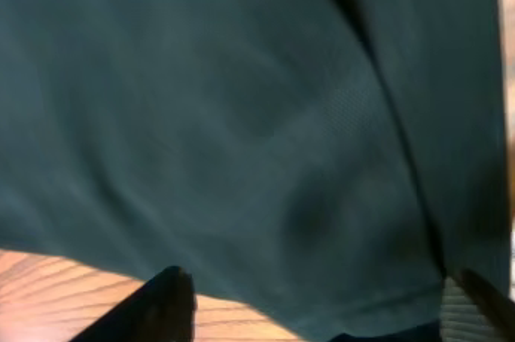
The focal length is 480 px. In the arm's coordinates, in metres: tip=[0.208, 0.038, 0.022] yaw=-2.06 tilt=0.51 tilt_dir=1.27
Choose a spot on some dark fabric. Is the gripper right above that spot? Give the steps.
Dark fabric: pixel (164, 86)
Spot straight below the gripper: (379, 203)
Error right in the picture ≈ -0.067 m
Error up in the picture ≈ 0.017 m
Picture right, in the arm's axes = (cos(yaw), sin(yaw)) = (cos(-2.06), sin(-2.06)) = (-0.470, -0.883)
Picture up, in the arm's axes = (-sin(yaw), cos(yaw)) = (0.883, -0.470)
Move = error right · picture right + error up · picture up = -0.067 · (-0.470, -0.883) + 0.017 · (0.883, -0.470) = (0.047, 0.051) m
New position = tip + move = (0.208, 0.038) + (0.047, 0.051) = (0.255, 0.089) m
Distance to move = √(0.047² + 0.051²) = 0.069 m
Lined up (within 0.02 m)? 0.069 ≥ 0.02, so no
